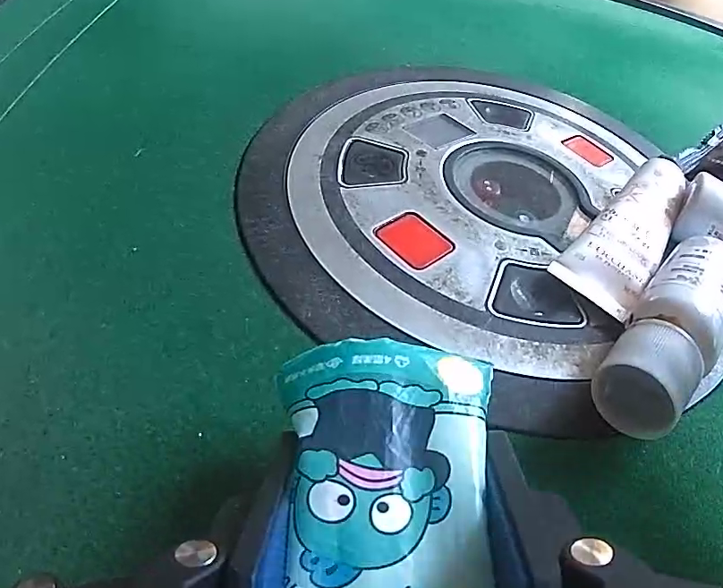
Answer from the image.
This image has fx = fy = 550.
Ranking point (612, 287) and point (601, 92) by distance from the camera, which comes out farther? Point (601, 92).
Please identify which of point (693, 472) and point (628, 12) is nearest the camera. Point (693, 472).
Next: point (490, 125) or point (690, 468), which is closer to the camera? Point (690, 468).
Between point (612, 287) and point (628, 12), how far is it in cm? 45.5 centimeters.
